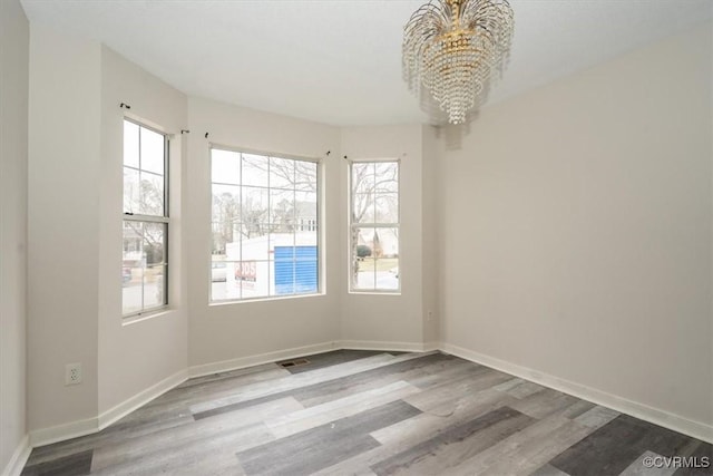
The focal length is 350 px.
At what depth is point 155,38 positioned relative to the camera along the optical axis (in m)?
2.34

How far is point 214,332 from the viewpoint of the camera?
10.9ft

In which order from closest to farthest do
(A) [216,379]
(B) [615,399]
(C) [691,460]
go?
(C) [691,460], (B) [615,399], (A) [216,379]

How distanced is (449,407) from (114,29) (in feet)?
11.4

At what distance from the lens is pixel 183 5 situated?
202cm

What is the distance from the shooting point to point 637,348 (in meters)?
2.50

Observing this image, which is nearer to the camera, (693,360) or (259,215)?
(693,360)

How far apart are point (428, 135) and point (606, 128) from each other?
69.6 inches

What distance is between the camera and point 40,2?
2.00 m

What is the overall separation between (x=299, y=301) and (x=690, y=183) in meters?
3.38

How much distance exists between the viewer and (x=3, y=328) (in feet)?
5.87

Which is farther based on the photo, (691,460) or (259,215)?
(259,215)

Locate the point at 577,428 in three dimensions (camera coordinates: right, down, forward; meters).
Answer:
(1.48, 1.28, 2.32)

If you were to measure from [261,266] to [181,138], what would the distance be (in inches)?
56.9

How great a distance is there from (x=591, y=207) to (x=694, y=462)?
170 cm

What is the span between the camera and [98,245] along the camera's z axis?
92.3 inches

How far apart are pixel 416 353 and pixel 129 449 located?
269 centimetres

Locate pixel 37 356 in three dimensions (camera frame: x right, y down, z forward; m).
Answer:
(-1.98, 0.73, 2.15)

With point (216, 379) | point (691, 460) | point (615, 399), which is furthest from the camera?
point (216, 379)

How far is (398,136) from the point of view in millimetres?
3986

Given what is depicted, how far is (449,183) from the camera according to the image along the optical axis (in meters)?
3.96

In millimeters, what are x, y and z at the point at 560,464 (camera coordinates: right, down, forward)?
(1154, 1277, 1956)

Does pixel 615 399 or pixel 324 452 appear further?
pixel 615 399
